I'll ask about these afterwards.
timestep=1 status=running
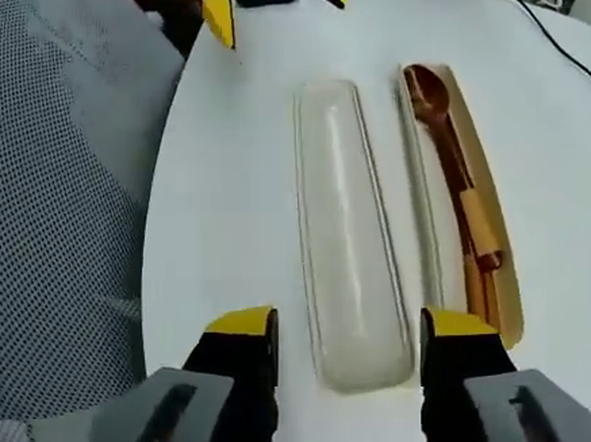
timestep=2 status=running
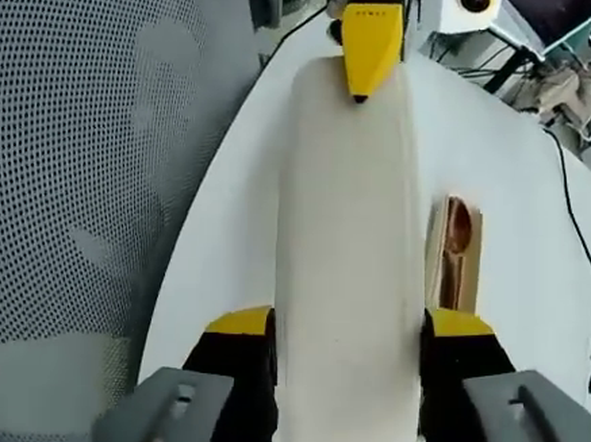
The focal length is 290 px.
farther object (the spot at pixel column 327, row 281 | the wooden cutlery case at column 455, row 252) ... the wooden cutlery case at column 455, row 252
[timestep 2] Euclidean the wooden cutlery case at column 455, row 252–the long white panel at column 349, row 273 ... 19.6 centimetres
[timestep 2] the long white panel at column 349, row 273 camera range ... 9.7 centimetres
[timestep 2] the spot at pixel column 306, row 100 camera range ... 11.9 centimetres
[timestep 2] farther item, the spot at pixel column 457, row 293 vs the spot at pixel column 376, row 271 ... the spot at pixel column 457, row 293
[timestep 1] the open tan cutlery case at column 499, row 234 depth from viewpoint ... 14.3 centimetres
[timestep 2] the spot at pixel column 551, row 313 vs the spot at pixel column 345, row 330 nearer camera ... the spot at pixel column 345, row 330
